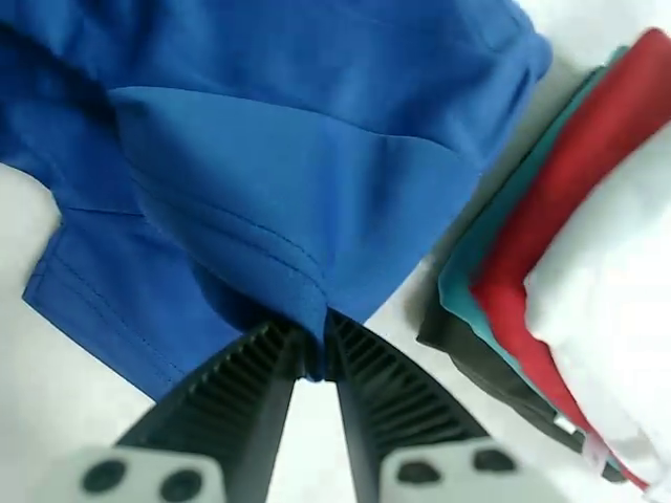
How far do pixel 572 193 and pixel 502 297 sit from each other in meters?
0.047

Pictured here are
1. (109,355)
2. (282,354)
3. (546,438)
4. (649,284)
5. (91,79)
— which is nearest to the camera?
(282,354)

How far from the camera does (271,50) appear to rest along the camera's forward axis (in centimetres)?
18.6

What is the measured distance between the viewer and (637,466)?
0.626 feet

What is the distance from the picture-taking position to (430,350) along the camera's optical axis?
0.241 metres

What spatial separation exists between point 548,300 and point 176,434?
12.3 centimetres

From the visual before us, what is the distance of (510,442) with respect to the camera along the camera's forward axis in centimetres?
25.9

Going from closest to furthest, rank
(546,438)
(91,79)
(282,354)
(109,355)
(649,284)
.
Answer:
(282,354) < (649,284) < (91,79) < (109,355) < (546,438)

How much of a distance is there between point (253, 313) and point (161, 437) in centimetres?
5.7

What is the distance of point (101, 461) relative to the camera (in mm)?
72

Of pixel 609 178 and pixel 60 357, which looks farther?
pixel 60 357

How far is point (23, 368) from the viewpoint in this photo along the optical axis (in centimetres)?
20.6

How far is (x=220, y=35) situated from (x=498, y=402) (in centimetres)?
22.2

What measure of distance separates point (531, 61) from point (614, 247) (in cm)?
9.4

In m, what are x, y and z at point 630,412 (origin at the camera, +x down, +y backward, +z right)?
(0.055, -0.163, 0.098)

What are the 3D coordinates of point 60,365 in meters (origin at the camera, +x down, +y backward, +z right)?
(0.050, -0.209, -0.125)

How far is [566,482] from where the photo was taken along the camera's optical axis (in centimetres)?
27.0

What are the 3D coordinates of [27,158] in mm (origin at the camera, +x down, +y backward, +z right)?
(-37, -186, -125)

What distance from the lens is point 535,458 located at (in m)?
0.264

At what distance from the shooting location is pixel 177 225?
14.0 centimetres

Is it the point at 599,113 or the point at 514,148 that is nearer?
the point at 599,113

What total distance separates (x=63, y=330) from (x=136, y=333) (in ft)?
0.104
